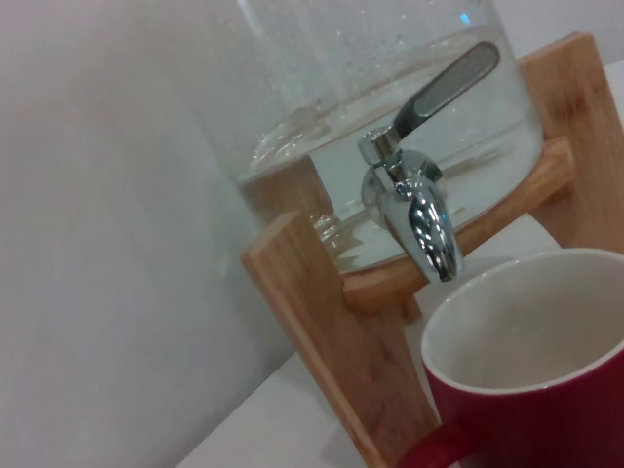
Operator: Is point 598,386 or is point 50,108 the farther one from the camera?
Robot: point 50,108
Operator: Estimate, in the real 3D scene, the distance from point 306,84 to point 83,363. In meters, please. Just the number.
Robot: 0.228
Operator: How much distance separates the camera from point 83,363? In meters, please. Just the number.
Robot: 0.364
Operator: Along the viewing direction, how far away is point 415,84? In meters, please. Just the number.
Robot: 0.229
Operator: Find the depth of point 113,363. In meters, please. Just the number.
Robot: 0.376
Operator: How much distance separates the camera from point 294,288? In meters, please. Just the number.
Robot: 0.239
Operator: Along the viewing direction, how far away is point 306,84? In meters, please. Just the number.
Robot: 0.247
